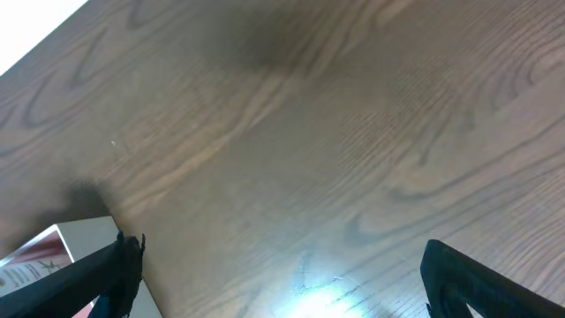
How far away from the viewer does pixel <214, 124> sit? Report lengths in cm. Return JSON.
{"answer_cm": 41.2}
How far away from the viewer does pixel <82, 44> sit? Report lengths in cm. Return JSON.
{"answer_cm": 46.4}
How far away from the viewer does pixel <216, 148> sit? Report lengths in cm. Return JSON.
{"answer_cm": 40.8}
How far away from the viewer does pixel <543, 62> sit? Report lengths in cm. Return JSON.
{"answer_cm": 34.8}
